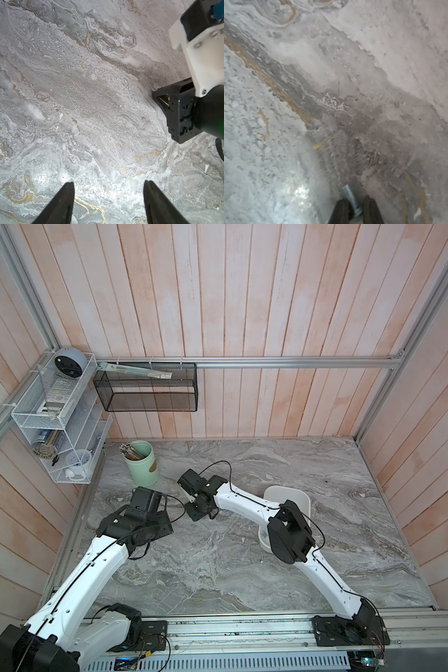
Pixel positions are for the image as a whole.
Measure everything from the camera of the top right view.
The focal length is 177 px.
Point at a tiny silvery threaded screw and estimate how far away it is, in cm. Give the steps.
Position in the image: (347, 192)
Endpoints: (344, 185), (359, 215)
Span in the image = √((359 - 344)² + (215 - 185)²) = 34 px
Physical span ≈ 1.8 cm
Distance from the camera = focal length · physical span / span in the image = 177 · 1.8 / 34 = 9.4 cm
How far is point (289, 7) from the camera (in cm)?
9.2
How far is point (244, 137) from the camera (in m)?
0.098
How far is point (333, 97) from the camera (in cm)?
9.5
